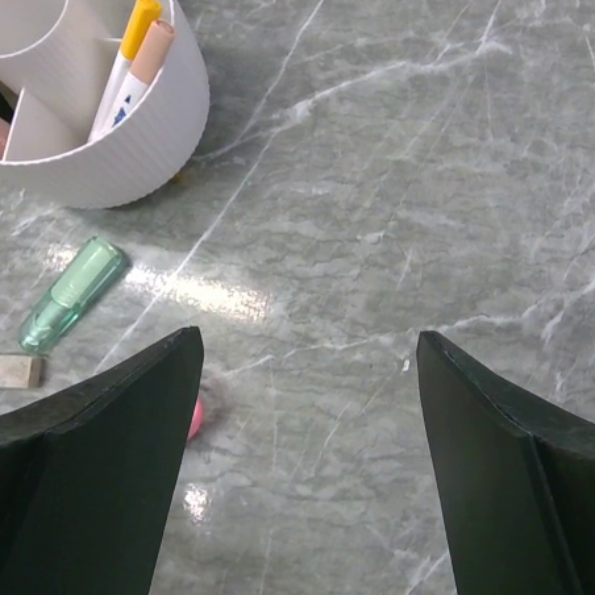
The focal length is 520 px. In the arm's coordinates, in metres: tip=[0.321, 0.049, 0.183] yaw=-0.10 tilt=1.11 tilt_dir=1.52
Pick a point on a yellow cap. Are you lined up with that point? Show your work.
Yellow cap: pixel (146, 9)
Going straight down, the gripper lands at: (344, 372)
Offset right in the picture ≈ -0.088 m
Offset up in the picture ≈ 0.165 m
Picture right, in the arm's axes = (cos(yaw), sin(yaw)) = (cos(-0.10), sin(-0.10)) = (0.995, -0.100)
Picture up, in the arm's axes = (-sin(yaw), cos(yaw)) = (0.100, 0.995)
Move = offset right × picture right + offset up × picture up = -0.088 × (0.995, -0.100) + 0.165 × (0.100, 0.995) = (-0.071, 0.173) m
New position = tip + move = (0.321, 0.049) + (-0.071, 0.173) = (0.250, 0.222) m
Distance to move = √((-0.071)² + 0.173²) = 0.187 m
Lined up (within 0.02 m)? 0.187 ≥ 0.02, so no
